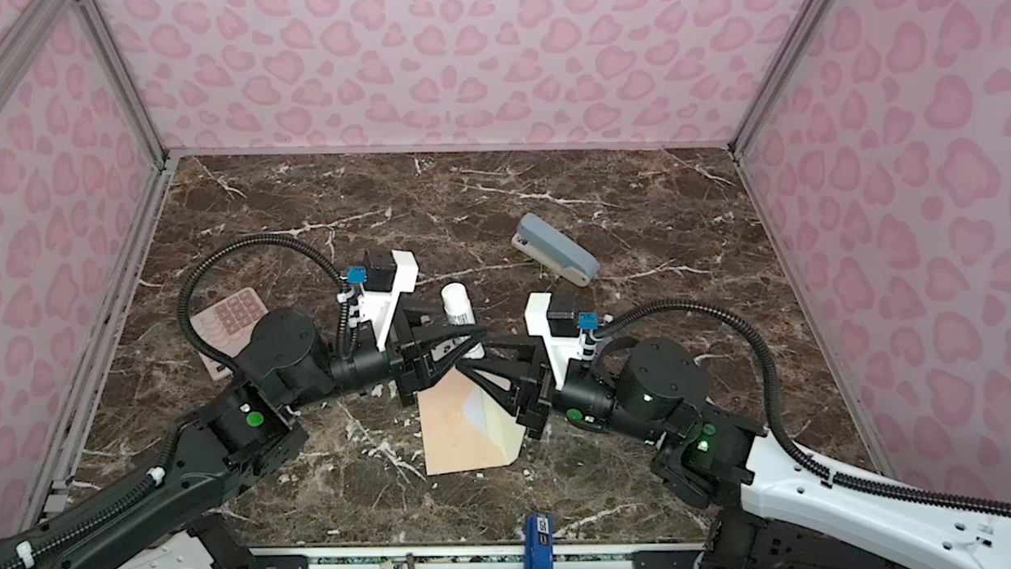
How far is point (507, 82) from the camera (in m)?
1.151
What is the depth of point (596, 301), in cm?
101.1
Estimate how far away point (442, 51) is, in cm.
109.9
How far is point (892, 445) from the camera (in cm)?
89.8
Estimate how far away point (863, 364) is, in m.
0.952
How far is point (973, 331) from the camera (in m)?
0.769
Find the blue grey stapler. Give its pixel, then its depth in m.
(541, 241), 1.026 m
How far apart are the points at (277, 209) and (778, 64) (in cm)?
94.8
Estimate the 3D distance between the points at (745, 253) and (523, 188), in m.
0.401
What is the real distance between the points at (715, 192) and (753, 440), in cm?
70.5
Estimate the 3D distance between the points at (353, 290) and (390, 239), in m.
0.533
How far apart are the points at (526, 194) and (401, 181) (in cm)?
24.0
